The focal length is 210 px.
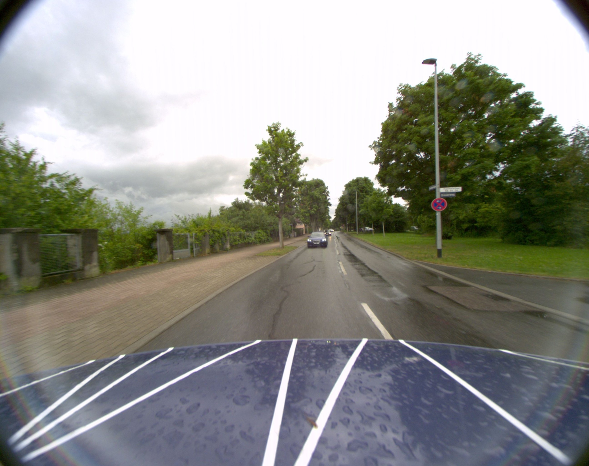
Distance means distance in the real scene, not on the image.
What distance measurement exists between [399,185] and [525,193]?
742 cm

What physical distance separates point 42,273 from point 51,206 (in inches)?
189

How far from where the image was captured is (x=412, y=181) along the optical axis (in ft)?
38.1

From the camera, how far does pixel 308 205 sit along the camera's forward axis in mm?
42370

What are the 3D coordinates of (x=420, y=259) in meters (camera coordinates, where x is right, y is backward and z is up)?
(6.17, -10.20, -1.21)

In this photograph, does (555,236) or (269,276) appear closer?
(269,276)

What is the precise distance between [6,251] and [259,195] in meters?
12.8

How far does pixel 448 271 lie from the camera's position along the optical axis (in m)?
7.87

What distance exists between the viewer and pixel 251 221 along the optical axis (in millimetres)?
24911

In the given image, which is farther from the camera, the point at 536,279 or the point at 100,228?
the point at 100,228

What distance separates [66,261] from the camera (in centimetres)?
643

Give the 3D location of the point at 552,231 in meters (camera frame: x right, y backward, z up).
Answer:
(16.04, -12.89, 0.27)

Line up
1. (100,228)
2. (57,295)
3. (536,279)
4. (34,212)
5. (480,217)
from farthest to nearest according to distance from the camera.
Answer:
(480,217) > (100,228) > (34,212) > (536,279) > (57,295)

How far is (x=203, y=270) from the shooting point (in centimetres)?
872

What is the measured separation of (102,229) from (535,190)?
2268cm

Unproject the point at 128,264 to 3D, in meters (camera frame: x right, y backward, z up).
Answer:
(-10.76, -13.28, -1.88)

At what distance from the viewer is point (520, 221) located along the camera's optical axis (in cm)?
1331

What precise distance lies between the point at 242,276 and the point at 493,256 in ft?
36.4

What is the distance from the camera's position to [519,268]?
7.16 meters

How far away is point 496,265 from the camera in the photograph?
7.66m

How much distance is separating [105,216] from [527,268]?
65.9 feet

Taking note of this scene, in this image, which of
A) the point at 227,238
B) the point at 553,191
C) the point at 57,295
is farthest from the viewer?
the point at 227,238

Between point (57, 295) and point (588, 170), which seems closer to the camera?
point (57, 295)
